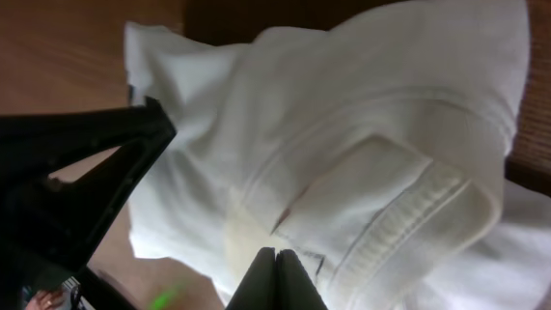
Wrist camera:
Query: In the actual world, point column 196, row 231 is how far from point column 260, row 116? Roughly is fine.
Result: ~71 mm
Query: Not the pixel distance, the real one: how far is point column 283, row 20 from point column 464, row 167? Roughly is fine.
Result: ~98 mm
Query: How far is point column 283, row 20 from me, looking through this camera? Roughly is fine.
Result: ~141 mm
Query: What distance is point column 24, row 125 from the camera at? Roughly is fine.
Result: ~116 mm
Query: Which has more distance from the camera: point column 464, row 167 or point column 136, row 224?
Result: point column 136, row 224
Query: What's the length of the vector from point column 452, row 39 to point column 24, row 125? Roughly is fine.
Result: ~151 mm
